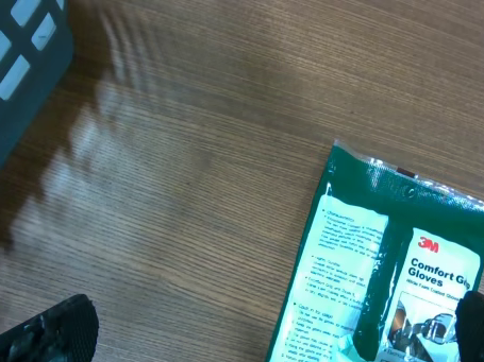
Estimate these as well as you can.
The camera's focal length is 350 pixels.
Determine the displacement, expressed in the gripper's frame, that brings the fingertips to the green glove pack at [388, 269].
3.0 in to the right; 3.2 in down; 4.7 in forward

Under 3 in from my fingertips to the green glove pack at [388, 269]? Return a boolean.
false

